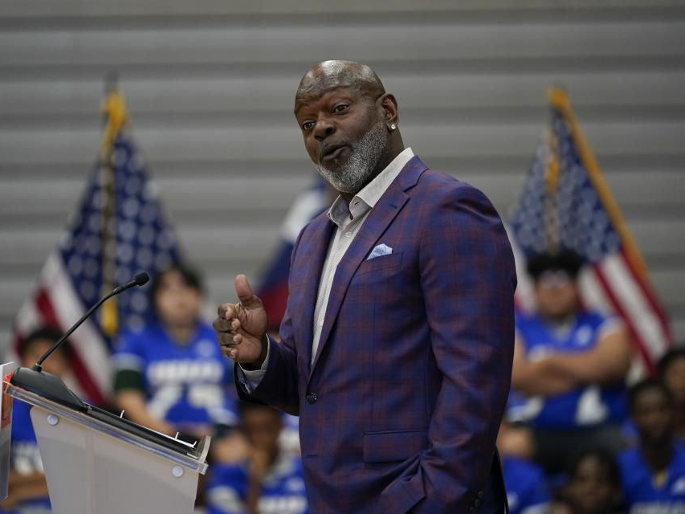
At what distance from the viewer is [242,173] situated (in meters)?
16.7

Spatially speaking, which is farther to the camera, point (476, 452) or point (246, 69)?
point (246, 69)

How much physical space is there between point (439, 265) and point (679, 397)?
7.04m

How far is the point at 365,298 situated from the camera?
4.04 meters

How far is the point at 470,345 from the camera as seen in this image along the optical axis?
380 cm

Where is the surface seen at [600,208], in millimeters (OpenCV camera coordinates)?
(1736, -327, 13074)

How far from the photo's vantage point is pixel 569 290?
10.9 meters

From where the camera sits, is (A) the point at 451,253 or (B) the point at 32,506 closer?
(A) the point at 451,253

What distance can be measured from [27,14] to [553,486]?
8379 mm

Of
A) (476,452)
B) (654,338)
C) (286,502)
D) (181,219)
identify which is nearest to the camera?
(476,452)

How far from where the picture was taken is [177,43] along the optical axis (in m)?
16.8

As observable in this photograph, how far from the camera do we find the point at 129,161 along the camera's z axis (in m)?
13.4

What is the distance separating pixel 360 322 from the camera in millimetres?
4020

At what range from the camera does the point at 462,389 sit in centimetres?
375

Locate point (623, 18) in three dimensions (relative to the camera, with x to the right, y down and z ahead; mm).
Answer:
(2418, -2048, 16703)

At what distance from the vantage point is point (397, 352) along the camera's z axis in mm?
3948

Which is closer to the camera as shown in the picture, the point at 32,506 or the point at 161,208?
the point at 32,506

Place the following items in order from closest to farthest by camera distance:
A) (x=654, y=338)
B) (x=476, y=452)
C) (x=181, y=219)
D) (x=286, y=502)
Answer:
(x=476, y=452) → (x=286, y=502) → (x=654, y=338) → (x=181, y=219)

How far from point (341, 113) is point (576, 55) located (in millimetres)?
12634

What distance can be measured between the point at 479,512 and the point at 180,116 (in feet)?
42.4

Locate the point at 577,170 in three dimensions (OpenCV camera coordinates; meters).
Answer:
(1.59, -0.59, 13.16)

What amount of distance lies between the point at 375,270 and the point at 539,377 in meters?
6.56

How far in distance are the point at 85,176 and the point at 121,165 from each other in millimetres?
3427
